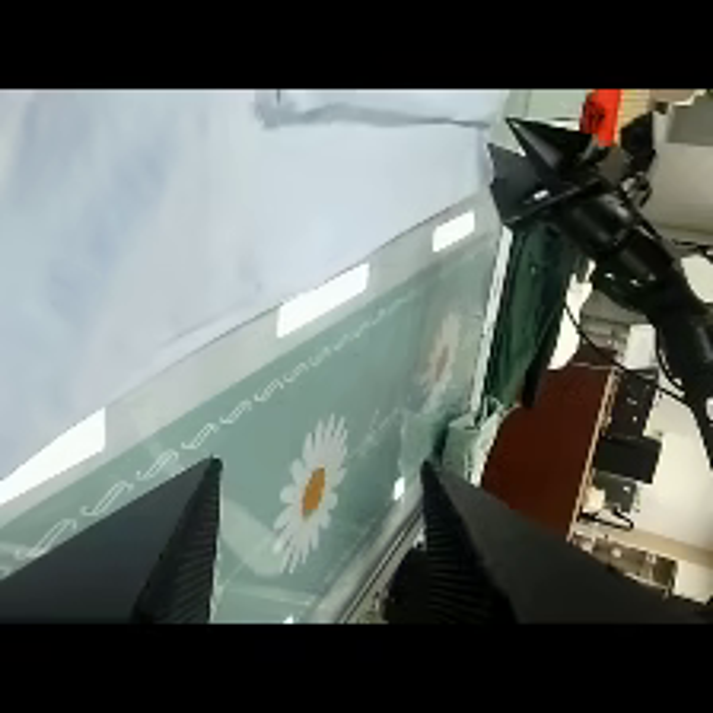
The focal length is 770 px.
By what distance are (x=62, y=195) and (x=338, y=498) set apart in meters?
0.406

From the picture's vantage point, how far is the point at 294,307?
453mm

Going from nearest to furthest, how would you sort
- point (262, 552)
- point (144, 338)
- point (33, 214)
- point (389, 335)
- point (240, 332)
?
point (33, 214) → point (144, 338) → point (240, 332) → point (262, 552) → point (389, 335)

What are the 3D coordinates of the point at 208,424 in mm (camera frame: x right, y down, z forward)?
(-64, 29, 395)

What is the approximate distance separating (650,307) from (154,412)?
49.0 cm

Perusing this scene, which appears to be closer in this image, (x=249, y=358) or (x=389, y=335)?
(x=249, y=358)

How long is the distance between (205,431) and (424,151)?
316 millimetres

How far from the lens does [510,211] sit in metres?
0.690

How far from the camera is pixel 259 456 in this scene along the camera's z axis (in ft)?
1.514

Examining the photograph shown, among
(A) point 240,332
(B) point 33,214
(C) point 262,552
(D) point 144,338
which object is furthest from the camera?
(C) point 262,552

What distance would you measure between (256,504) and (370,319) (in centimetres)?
18.0

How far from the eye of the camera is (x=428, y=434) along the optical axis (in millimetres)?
845

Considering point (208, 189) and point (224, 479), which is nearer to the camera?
point (208, 189)

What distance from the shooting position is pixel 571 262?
1218 millimetres

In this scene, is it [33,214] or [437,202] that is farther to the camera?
[437,202]

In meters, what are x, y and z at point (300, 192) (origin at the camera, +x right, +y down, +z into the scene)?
(-0.017, -0.097, 0.422)

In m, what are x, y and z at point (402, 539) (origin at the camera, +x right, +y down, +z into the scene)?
(0.078, 0.189, 0.843)

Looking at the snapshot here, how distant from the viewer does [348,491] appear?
0.639 metres

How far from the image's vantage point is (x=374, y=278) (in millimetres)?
564

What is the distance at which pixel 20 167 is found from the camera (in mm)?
243

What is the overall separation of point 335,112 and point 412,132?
0.137 metres

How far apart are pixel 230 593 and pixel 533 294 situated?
828 millimetres

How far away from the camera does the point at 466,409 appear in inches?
39.34
